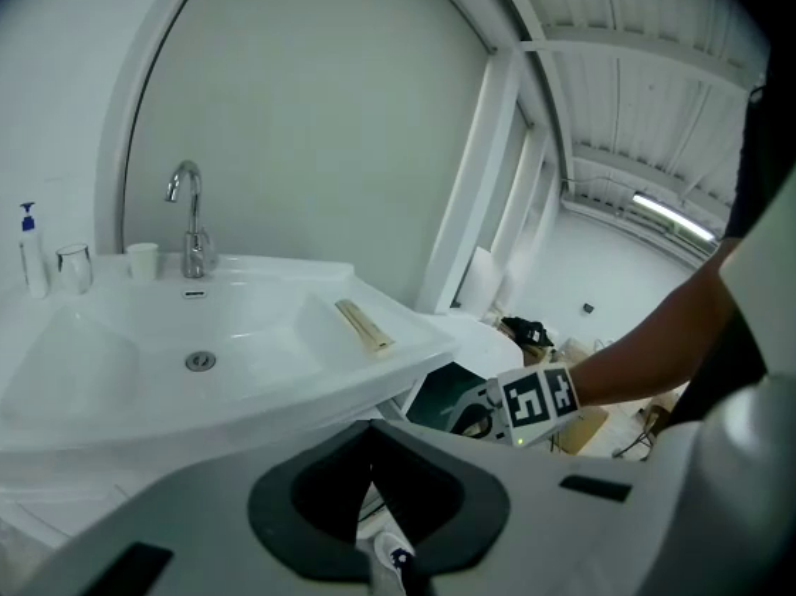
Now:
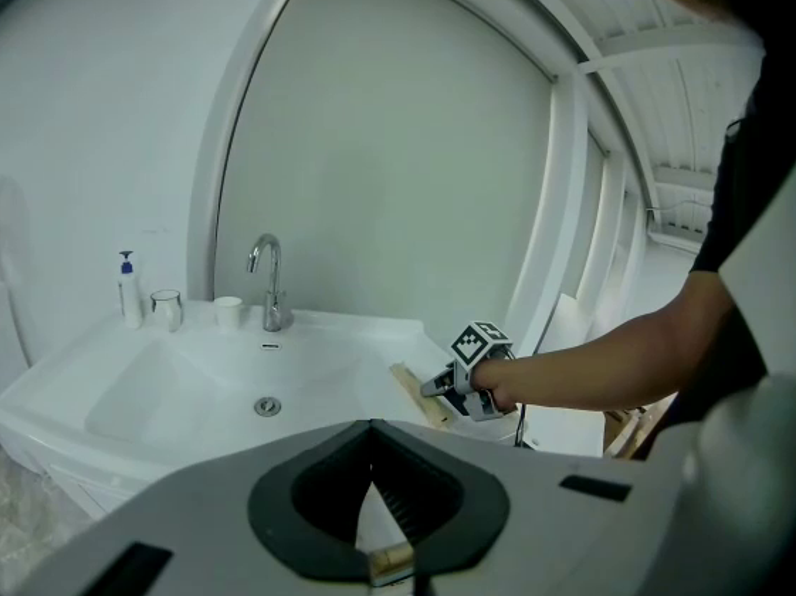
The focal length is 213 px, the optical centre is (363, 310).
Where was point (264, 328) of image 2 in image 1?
[185, 276]
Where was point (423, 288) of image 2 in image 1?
[350, 235]
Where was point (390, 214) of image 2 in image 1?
[318, 158]
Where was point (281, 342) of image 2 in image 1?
[206, 288]
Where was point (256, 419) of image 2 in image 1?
[189, 376]
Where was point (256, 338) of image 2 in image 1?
[177, 287]
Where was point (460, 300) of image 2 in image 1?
[385, 248]
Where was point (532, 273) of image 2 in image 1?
[452, 225]
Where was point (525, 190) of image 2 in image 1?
[450, 149]
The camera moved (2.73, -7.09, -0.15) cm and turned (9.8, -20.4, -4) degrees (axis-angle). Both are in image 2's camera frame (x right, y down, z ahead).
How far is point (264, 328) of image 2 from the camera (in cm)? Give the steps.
In image 1: (185, 276)
Lens distortion: too large to triangulate
Depth by eye ≈ 55.8 cm
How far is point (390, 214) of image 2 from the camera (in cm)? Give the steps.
In image 1: (318, 158)
Lens distortion: too large to triangulate
Depth by eye ≈ 78.1 cm
